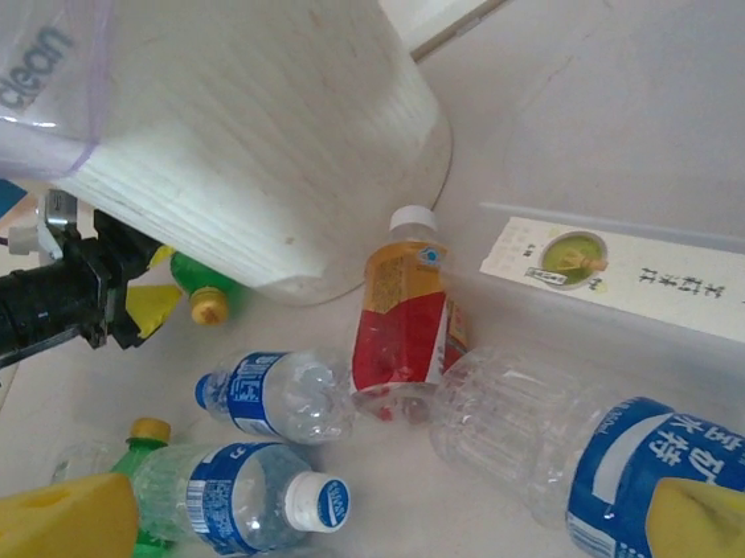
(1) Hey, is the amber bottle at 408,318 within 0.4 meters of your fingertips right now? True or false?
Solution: true
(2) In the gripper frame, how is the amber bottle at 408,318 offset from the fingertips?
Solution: 0.009 meters right; 0.049 meters down; 0.172 meters forward
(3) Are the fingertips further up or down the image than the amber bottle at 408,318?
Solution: down
